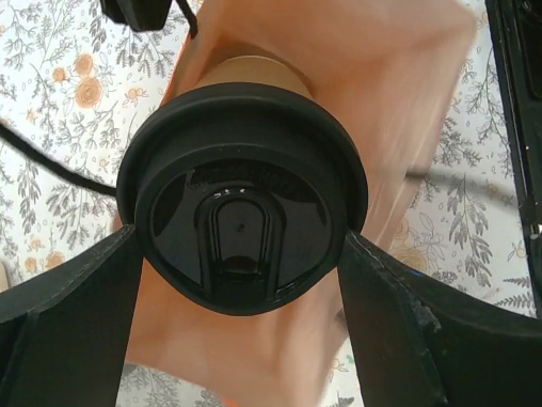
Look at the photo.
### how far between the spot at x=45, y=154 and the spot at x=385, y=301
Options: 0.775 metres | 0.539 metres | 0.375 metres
0.539 metres

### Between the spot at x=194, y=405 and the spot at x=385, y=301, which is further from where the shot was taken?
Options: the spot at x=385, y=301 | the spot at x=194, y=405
the spot at x=194, y=405

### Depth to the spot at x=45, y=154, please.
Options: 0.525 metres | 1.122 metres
0.525 metres

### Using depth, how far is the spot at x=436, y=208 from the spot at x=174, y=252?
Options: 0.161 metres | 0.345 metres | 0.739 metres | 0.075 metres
0.345 metres

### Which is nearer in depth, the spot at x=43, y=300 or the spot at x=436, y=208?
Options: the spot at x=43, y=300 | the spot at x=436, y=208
the spot at x=43, y=300

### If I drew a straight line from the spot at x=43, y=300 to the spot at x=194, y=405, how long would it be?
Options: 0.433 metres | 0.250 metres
0.433 metres

